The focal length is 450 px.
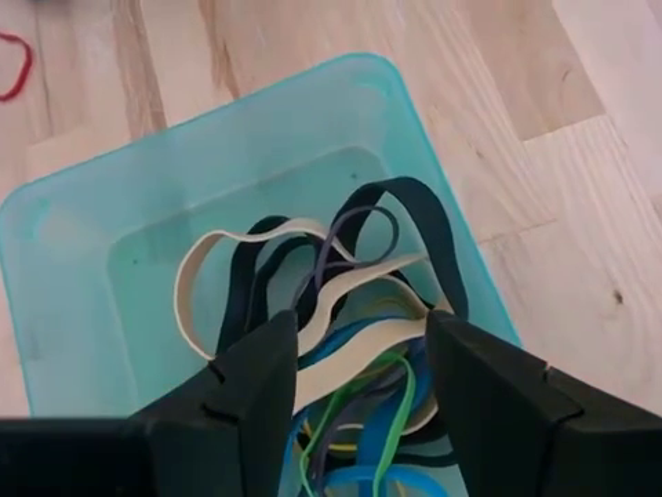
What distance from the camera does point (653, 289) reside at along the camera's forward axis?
218mm

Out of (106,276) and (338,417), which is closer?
(338,417)

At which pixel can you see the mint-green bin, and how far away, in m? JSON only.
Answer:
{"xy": [53, 249], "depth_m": 0.253}

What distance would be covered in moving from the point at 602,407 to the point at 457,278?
117 mm

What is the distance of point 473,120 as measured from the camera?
24.6cm

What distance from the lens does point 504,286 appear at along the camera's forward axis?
0.738ft

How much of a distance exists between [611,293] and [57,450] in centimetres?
24.3

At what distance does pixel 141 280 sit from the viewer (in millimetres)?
243

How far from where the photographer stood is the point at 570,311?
0.219 m

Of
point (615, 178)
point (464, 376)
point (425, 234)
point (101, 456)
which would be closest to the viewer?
point (101, 456)

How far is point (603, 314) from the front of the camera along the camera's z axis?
218 millimetres

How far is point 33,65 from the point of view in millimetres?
282

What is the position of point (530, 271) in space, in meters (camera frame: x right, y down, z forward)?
(0.099, 0.011, 0.225)

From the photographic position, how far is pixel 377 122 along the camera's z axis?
0.818 ft

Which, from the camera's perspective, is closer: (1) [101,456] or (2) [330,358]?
(1) [101,456]

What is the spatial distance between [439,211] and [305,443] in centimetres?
11.0

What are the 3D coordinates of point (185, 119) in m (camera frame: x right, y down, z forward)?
(-0.087, -0.077, 0.263)

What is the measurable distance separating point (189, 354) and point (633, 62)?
0.934 ft
